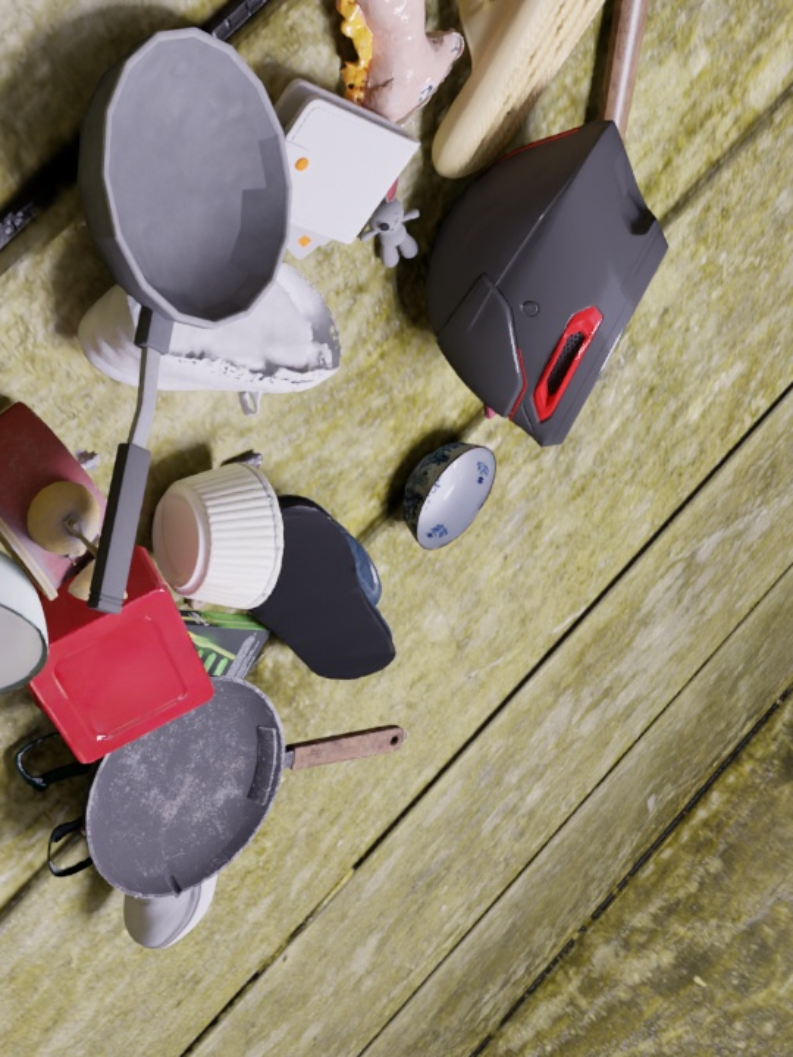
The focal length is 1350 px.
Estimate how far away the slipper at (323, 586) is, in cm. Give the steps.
Edges: (280, 497), (382, 669)
Actual size parallel to the image plane: about 18.0 cm
Size in pixels = sqrt((382 - 280)^2 + (669 - 497)^2) = 200 px
Distance = focal length * actual size / size in pixels = 1350 * 18.0 / 200 = 121.5 cm
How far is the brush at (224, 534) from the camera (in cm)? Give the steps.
Edges: (233, 461), (233, 609)
Actual size parallel to the image plane: about 12.4 cm
Size in pixels = 609 - 461 = 148 px
Distance = focal length * actual size / size in pixels = 1350 * 12.4 / 148 = 113.1 cm
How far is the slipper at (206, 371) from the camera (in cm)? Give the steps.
Edges: (87, 360), (335, 324)
Actual size parallel to the image plane: about 17.7 cm
Size in pixels = sqrt((335 - 87)^2 + (360 - 324)^2) = 251 px
Distance = focal length * actual size / size in pixels = 1350 * 17.7 / 251 = 95.2 cm
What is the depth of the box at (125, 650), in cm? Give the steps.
Edges: (35, 700), (181, 619)
Actual size parallel to the image plane: about 12.7 cm
Size in pixels = sqrt((181 - 35)^2 + (700 - 619)^2) = 167 px
Distance = focal length * actual size / size in pixels = 1350 * 12.7 / 167 = 102.7 cm
